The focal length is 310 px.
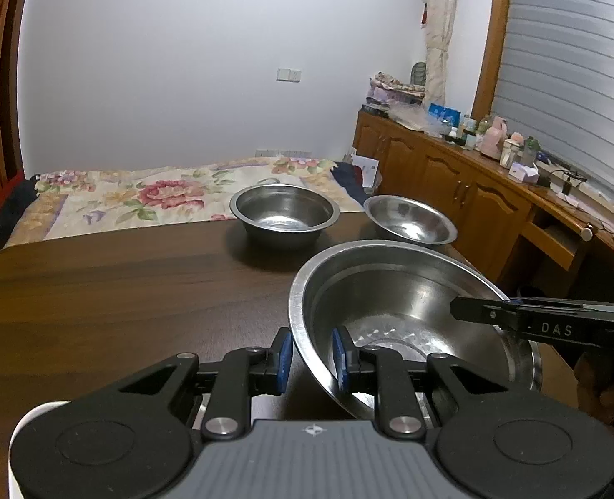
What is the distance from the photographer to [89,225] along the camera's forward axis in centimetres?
81.4

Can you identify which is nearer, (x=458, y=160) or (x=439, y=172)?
(x=458, y=160)

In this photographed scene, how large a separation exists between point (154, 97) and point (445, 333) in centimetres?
211.4

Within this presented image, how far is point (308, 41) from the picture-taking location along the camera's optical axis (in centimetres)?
180.7

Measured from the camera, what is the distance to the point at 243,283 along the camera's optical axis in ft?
1.018

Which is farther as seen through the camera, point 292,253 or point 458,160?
point 458,160

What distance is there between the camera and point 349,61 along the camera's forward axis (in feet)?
6.483

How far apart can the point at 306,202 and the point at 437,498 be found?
396 mm

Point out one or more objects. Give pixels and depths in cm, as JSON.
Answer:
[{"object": "deep steel bowl", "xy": [284, 212], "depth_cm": 42.3}, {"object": "dark wooden table", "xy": [105, 298], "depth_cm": 25.7}, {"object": "large steel bowl", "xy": [397, 319], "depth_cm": 23.4}, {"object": "floral cover", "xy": [147, 194], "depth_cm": 105.7}, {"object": "shallower steel bowl", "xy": [409, 219], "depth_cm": 45.3}]

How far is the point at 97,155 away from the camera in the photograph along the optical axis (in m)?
1.712

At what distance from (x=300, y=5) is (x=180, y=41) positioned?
828 mm

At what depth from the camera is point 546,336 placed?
0.137m

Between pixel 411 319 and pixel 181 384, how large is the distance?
198 millimetres

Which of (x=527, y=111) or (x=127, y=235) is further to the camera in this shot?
(x=527, y=111)

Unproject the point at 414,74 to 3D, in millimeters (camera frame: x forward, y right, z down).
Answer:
(2090, 844, -1408)

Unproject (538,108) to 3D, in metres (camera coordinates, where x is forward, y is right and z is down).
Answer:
(1.274, 1.314, -0.832)

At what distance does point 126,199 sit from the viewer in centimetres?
100.2

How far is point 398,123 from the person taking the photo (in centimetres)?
185.1
